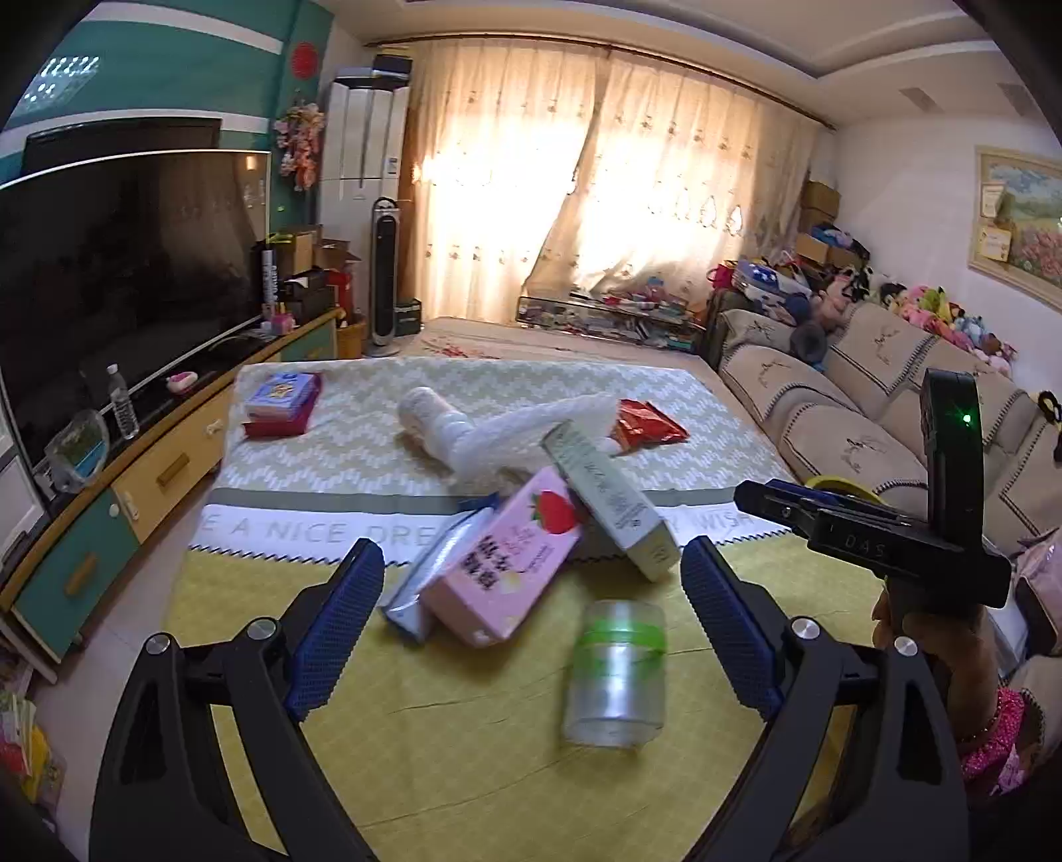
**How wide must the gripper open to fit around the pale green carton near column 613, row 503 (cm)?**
3.3

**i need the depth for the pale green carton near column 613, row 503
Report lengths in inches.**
9.9

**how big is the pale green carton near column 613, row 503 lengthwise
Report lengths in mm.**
135

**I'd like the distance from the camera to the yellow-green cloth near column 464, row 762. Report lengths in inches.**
6.2

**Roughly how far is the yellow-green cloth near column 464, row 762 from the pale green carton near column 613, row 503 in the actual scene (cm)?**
17.8

